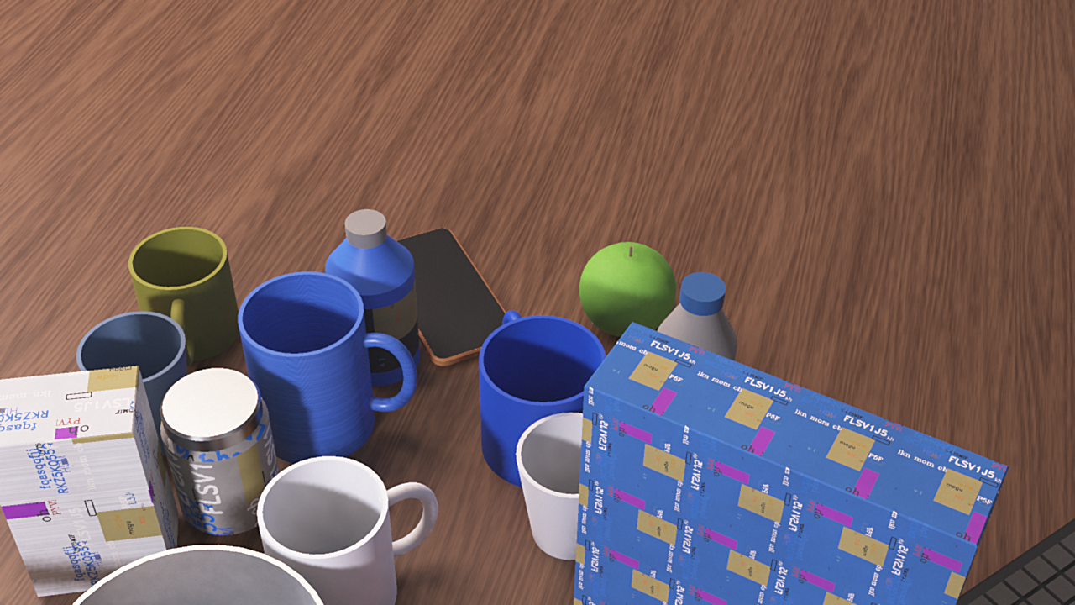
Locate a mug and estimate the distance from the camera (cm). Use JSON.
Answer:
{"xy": [336, 522], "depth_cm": 92.7}

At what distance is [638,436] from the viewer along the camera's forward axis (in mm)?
687

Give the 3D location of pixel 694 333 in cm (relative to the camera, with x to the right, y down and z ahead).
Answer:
(10.6, 2.1, 91.7)

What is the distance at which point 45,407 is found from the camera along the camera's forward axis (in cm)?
83.7

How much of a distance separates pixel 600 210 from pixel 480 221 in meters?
0.110

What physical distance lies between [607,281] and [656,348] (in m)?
0.360

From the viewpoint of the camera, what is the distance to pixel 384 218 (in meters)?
0.996

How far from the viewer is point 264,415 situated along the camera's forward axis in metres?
0.923

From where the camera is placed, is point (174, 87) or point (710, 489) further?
point (174, 87)

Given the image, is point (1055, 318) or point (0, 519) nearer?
point (0, 519)

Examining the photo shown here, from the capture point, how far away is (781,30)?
1460mm

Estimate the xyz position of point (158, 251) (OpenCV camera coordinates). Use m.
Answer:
(-0.305, -0.041, 1.086)

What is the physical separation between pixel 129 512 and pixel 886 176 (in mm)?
758

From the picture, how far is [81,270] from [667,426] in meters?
0.675

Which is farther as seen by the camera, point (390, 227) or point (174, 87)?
point (174, 87)

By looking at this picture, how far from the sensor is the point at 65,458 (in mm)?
829

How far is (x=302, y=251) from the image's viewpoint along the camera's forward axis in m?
1.182

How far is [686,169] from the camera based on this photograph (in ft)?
4.186
